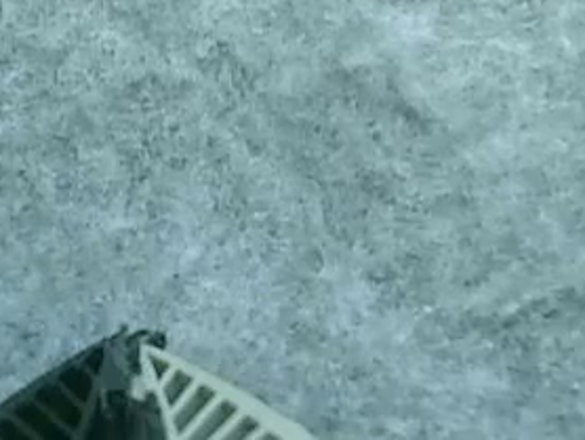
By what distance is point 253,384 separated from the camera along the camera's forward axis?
0.455 ft

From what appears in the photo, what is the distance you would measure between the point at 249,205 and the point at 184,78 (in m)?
0.021

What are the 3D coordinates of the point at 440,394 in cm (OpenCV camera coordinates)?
(2.2, 2.6, 14.3)

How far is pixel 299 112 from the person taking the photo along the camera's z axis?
14.4 cm

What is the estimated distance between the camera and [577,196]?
0.489 ft

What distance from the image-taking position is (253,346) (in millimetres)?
139

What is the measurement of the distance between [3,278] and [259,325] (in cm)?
3.8

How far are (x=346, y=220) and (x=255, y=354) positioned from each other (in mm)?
24

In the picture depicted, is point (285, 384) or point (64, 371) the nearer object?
point (64, 371)

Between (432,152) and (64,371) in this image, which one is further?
(432,152)

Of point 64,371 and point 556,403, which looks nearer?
point 64,371

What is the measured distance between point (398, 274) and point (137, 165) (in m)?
0.042

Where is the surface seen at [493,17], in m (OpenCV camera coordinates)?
(0.031, -0.031, 0.150)

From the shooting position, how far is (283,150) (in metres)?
0.143

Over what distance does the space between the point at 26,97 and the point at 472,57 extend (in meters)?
0.068

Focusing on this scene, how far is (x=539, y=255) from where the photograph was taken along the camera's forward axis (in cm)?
14.7

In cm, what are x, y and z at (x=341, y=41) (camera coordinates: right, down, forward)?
(0.7, -2.7, 14.6)

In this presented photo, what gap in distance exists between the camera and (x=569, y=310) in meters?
0.147

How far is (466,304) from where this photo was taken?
0.475 ft

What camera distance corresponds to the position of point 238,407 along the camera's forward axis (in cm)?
11.2

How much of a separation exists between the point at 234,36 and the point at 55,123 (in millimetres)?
30
